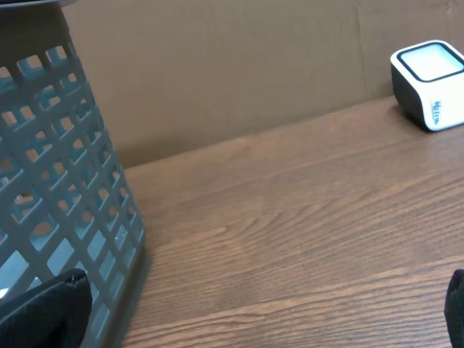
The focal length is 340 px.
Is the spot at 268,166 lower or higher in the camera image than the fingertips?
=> higher
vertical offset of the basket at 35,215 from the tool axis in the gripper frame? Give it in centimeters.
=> 5.0 down
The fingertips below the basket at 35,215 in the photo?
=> yes
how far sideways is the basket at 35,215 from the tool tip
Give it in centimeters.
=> 14.5 left
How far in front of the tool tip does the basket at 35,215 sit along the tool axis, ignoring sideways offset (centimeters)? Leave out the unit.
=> 10.9
